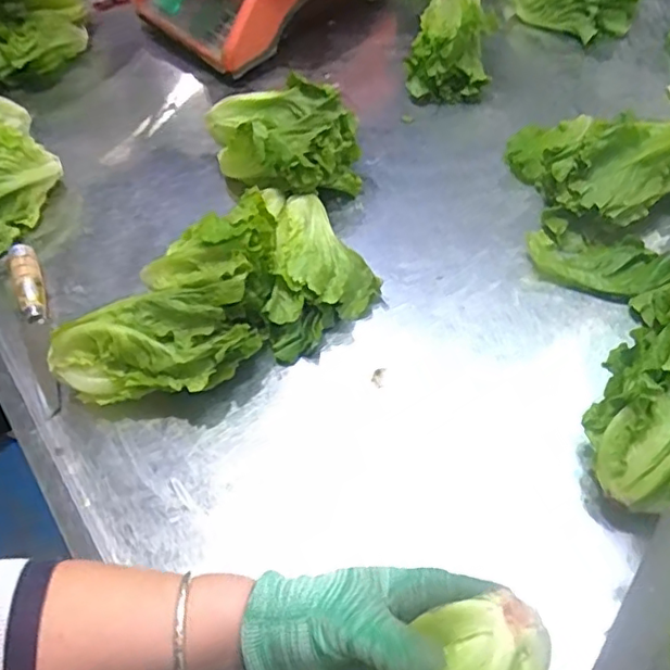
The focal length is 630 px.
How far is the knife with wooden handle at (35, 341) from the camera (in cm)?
59.2
